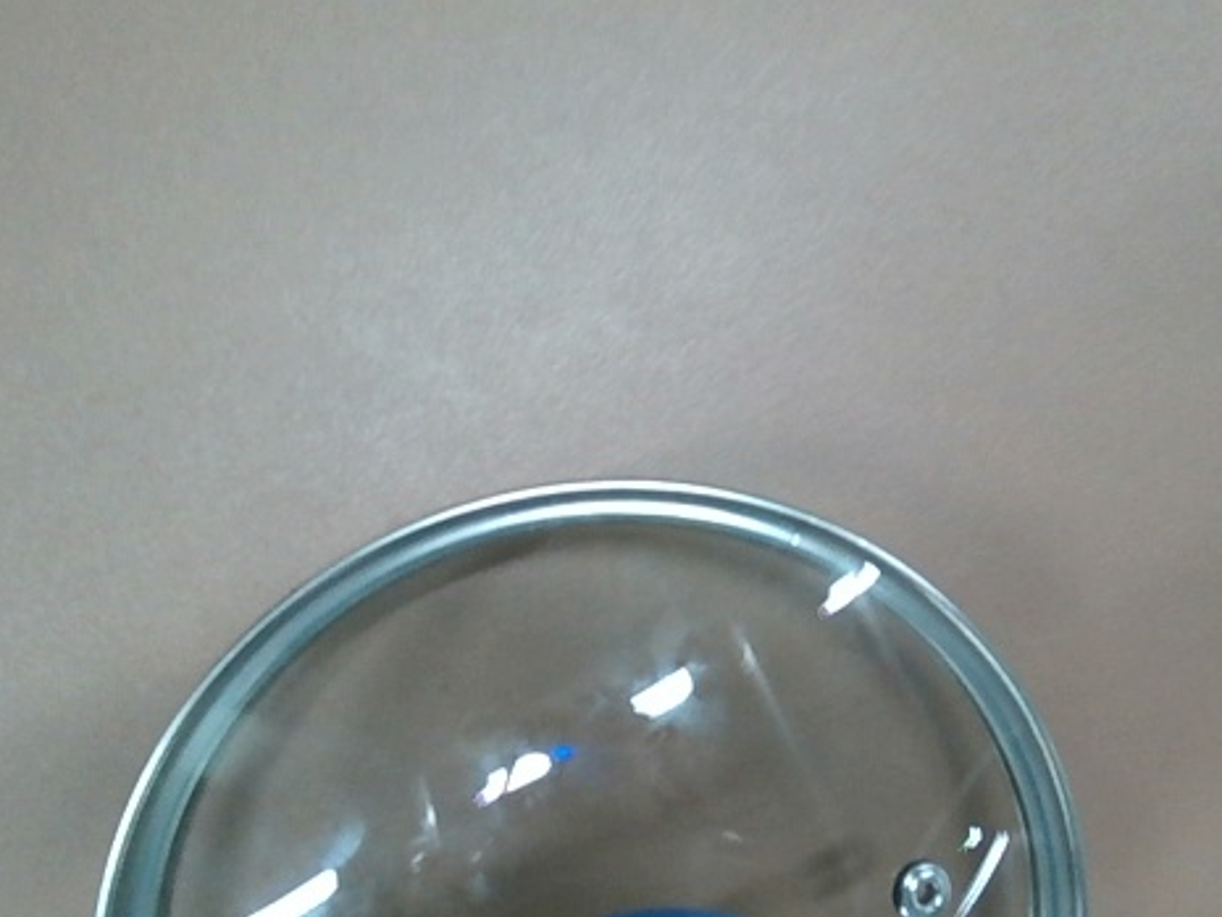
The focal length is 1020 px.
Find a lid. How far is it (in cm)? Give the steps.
Location: (563, 708)
Opposite edges: (131, 799), (1061, 782)
Apparent size = √((1061 - 131)² + (799 - 782)²) = 930 px
True size ≈ 16.6 cm
Depth = focal length × true size / apparent size = 1020 × 16.6 / 930 = 18.2 cm
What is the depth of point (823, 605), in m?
0.193
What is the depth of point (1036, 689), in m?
0.213
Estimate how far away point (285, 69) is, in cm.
18.2
